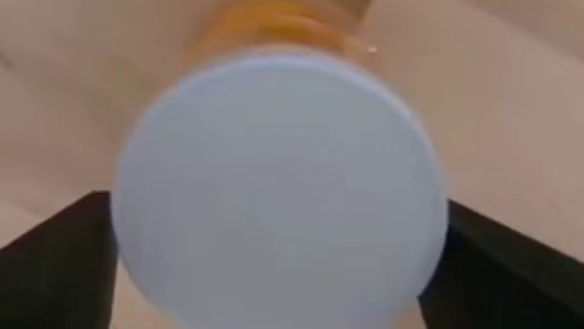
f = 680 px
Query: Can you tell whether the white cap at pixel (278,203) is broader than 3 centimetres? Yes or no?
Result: yes
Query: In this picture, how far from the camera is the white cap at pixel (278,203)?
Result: 8.9 centimetres
